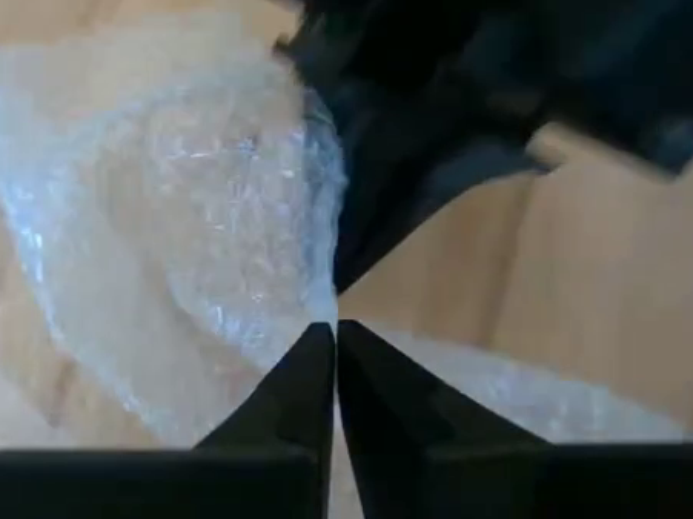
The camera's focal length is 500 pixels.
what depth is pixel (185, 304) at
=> 20.7cm
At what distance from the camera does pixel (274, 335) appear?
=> 20.9cm
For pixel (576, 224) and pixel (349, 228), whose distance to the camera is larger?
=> Pixel (576, 224)
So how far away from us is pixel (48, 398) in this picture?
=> 19.0cm
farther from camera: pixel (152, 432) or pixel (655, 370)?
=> Pixel (655, 370)
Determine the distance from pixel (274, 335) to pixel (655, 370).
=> 16.7cm
